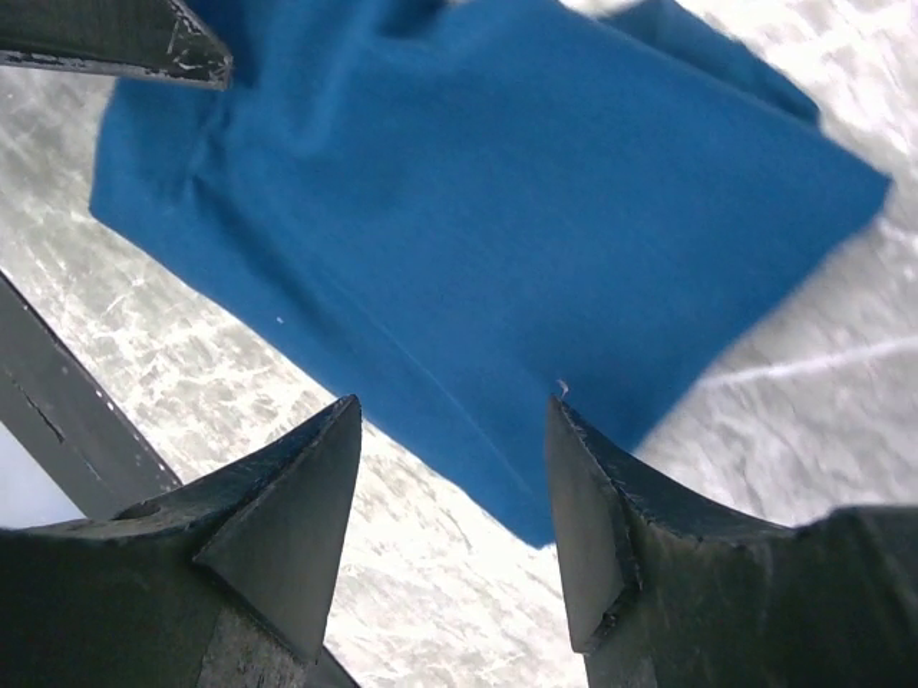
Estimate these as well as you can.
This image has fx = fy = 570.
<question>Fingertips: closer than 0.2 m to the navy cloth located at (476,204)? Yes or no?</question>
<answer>yes</answer>
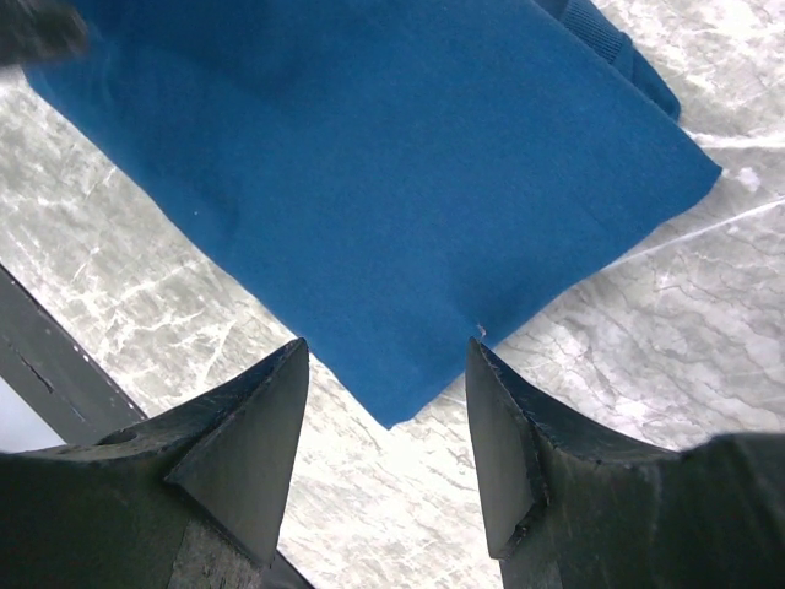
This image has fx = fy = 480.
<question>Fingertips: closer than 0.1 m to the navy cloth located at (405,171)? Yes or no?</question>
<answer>yes</answer>
